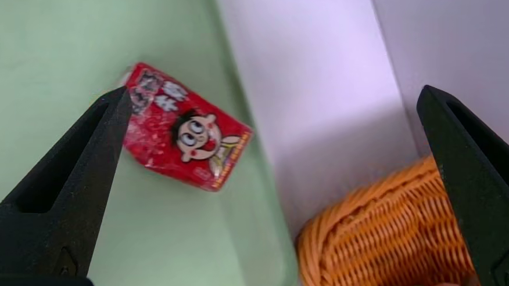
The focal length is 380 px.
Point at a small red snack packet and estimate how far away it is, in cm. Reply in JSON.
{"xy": [187, 140], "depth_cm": 23.9}
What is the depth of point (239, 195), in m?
0.28
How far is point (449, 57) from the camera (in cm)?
30.8
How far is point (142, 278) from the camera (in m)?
0.25
